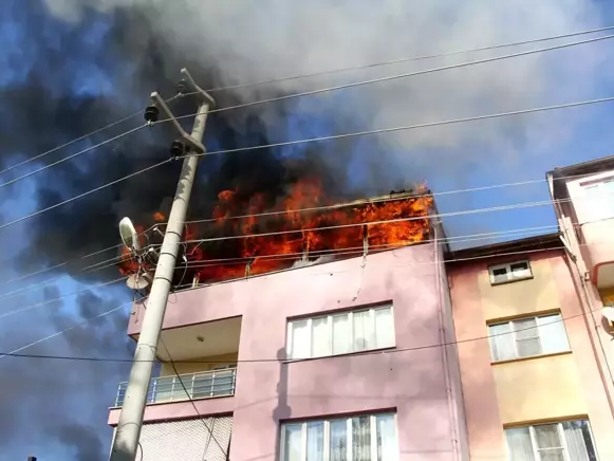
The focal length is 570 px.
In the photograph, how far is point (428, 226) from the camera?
1787 cm

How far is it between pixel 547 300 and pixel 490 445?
453 cm

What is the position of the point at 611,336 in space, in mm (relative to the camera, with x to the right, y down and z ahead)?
(7763, 2712, 14649)

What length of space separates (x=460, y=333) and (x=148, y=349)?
1113 cm

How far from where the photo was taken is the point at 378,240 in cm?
1835

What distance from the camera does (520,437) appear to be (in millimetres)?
14318

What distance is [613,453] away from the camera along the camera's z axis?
13178 millimetres

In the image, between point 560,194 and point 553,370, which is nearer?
point 553,370

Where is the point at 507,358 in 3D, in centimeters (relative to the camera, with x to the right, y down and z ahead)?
(549, 351, 1566)

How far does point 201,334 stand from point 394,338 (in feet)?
21.5

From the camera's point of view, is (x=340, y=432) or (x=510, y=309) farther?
(x=510, y=309)

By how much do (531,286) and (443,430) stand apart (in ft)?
19.8

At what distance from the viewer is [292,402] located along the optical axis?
1458 cm

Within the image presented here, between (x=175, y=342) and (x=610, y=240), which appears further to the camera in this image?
(x=175, y=342)

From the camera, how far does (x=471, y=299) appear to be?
1724 cm

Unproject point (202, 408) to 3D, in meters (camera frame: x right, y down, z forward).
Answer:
(-2.87, 4.88, 15.55)

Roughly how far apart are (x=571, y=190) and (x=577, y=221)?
3.45ft

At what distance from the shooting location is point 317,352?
609 inches

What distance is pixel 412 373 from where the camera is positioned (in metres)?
14.0

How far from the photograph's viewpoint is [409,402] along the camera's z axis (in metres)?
13.6

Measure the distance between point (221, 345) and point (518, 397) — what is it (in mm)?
9199
